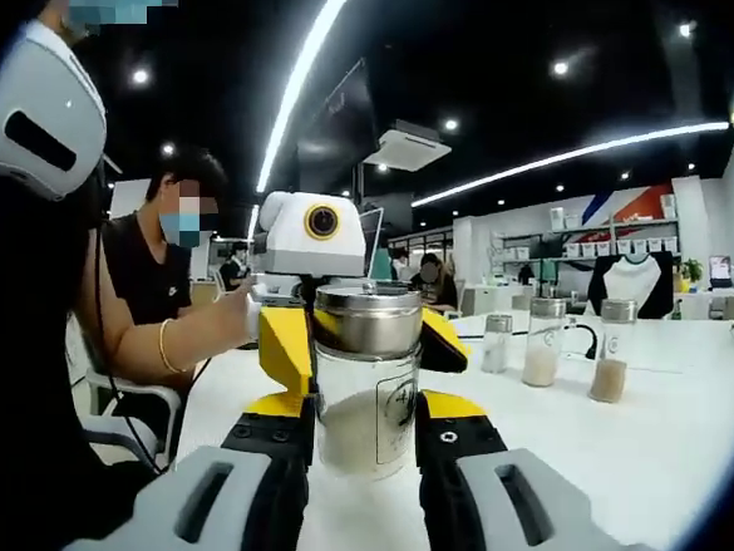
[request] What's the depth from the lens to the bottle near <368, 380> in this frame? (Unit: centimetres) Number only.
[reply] 9
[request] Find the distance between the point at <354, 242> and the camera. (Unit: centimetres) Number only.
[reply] 21
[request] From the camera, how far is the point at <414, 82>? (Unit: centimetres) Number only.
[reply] 224
